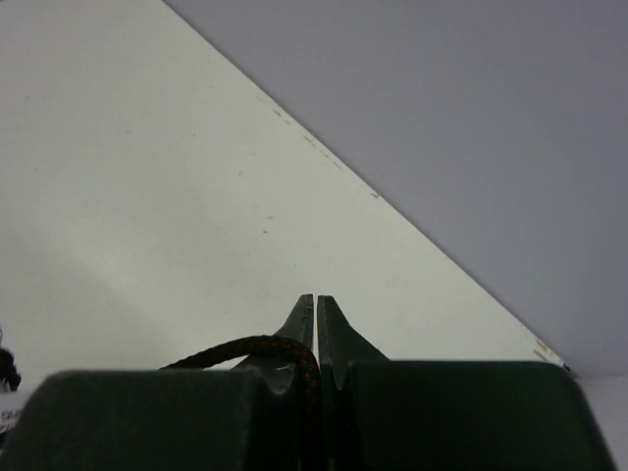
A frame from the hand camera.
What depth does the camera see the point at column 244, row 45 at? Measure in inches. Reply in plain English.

The distance between the lens and the point at column 244, row 45 is 26.3 inches.

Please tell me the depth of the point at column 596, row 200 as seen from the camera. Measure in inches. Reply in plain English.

The distance from the camera to the point at column 596, row 200 is 18.3 inches.

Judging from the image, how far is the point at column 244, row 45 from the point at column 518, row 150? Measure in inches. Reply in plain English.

The real-world distance between the point at column 244, row 45 and the point at column 518, row 150 is approximately 18.9 inches.

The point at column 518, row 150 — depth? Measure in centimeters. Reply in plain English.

The distance between the lens and the point at column 518, row 150 is 48.7 centimeters.

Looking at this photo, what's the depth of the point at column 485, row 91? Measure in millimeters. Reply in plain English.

From the viewpoint of this photo, the point at column 485, row 91 is 466 millimeters away.

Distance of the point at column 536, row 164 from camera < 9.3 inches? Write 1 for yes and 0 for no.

0

